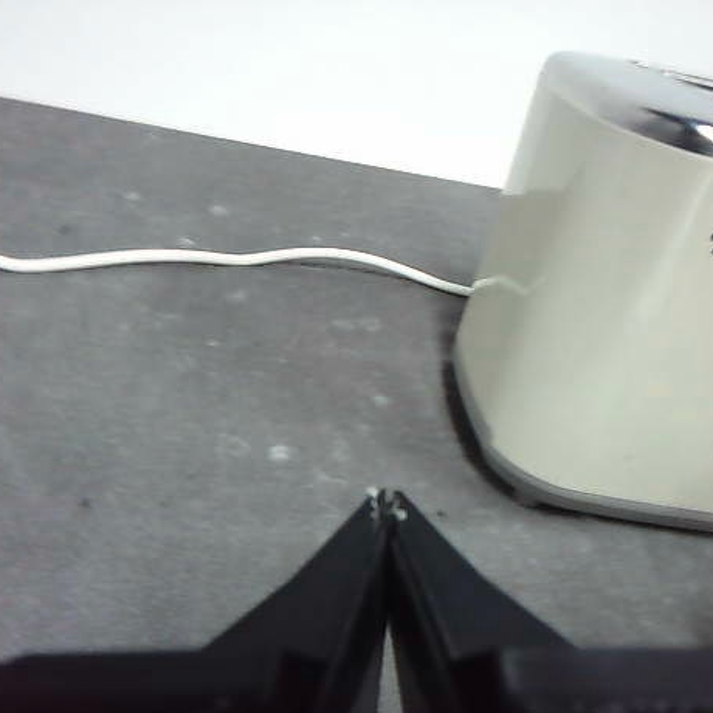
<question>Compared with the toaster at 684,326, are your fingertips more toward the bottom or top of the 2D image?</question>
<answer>The fingertips are closer to the bottom edge than the toaster at 684,326.</answer>
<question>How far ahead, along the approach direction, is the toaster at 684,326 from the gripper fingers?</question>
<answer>13.3 cm from the fingertips.</answer>
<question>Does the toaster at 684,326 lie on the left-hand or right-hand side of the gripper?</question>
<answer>I'd say right.</answer>
